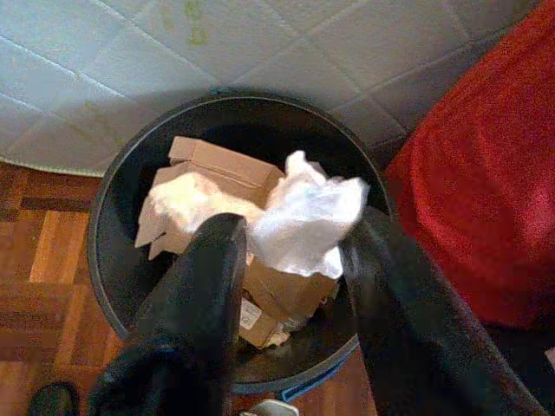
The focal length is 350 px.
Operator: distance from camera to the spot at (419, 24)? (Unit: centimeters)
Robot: About 30.6 centimeters.
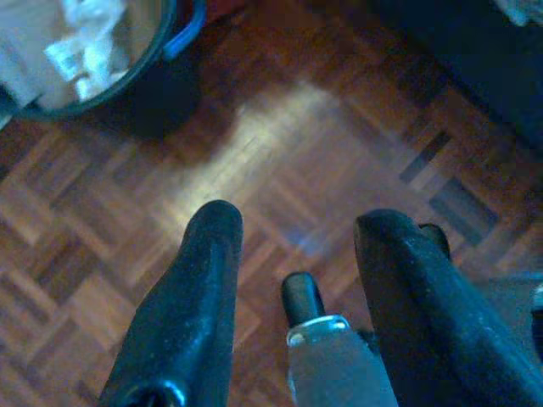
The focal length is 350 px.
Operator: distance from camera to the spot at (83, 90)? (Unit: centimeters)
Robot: About 49.4 centimeters.
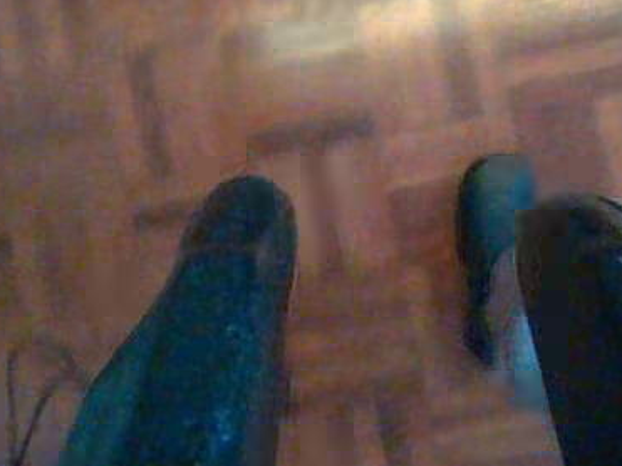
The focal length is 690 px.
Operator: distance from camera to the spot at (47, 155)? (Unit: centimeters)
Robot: About 73.2 centimeters.
